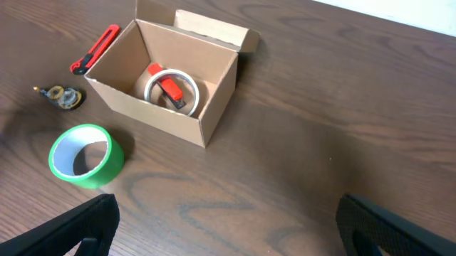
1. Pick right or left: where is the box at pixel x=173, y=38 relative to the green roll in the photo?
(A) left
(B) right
(B)
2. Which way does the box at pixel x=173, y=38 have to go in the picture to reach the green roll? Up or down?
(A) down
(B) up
(A)
